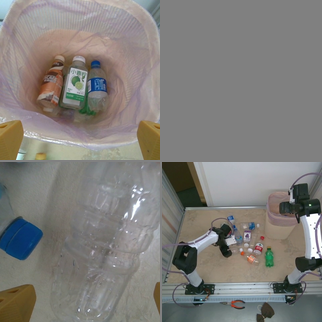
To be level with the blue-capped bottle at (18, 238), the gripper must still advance 1.7 centimeters.
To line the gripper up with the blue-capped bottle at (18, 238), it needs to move 5.6 centimeters left.
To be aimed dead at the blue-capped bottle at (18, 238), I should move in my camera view up.
